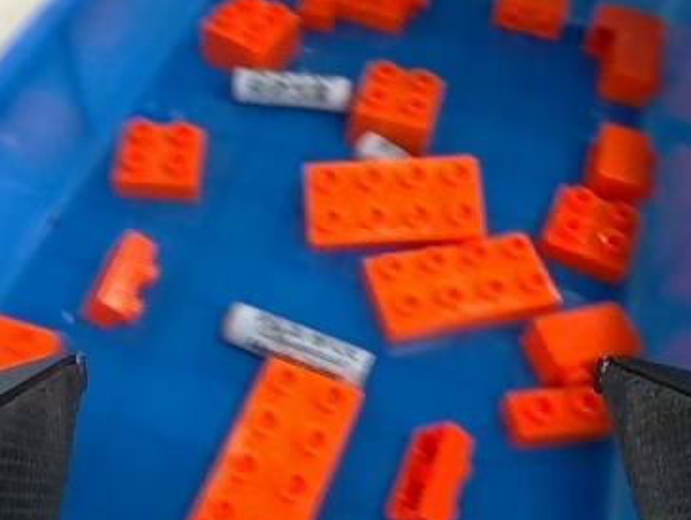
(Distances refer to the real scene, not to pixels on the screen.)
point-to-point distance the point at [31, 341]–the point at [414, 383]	11.7 centimetres
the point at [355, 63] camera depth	32.8 centimetres
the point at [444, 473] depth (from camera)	20.3 centimetres
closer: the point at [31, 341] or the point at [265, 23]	The point at [31, 341]
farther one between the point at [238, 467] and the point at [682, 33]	The point at [682, 33]
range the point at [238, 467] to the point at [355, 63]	19.3 centimetres
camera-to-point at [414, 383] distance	23.3 centimetres
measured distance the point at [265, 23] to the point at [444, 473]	19.7 centimetres
